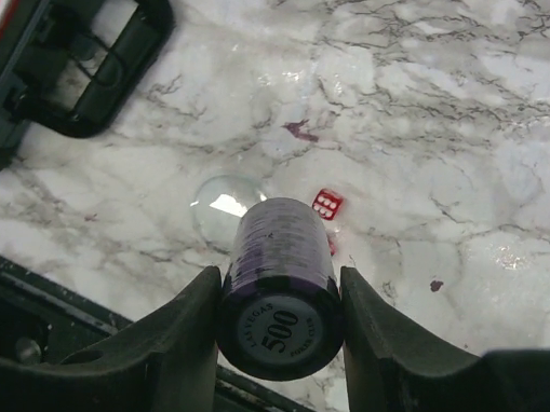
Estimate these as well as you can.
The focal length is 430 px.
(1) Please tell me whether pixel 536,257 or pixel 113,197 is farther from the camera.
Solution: pixel 113,197
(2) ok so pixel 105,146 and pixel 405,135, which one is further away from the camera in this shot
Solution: pixel 105,146
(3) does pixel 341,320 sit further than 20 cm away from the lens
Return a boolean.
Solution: false
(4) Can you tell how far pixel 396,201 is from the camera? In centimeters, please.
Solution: 29.2 cm
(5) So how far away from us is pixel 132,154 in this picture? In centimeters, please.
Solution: 35.5 cm
